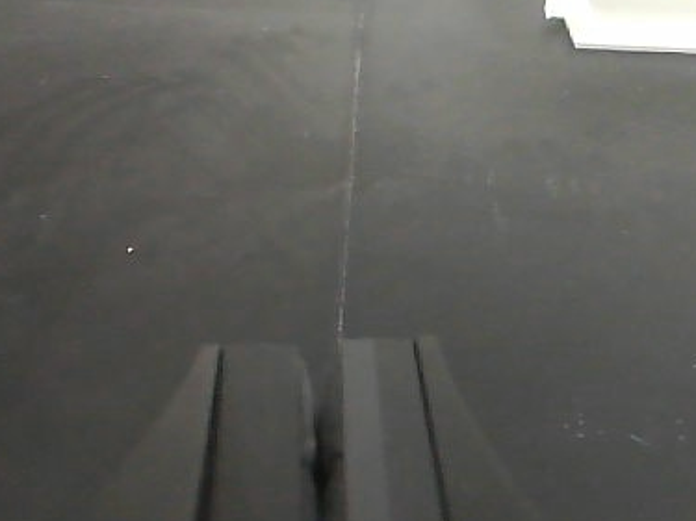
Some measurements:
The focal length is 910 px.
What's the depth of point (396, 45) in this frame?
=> 58 cm.
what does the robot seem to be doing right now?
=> hard to say, its gripper is just over a mostly bare surface
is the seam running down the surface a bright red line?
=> no, it's a thin pale line
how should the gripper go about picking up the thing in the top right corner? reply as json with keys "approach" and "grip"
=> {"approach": "move toward the upper right first so the whole object comes into view", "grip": "open the jaws, then close gently on an edge once its shape is clear"}
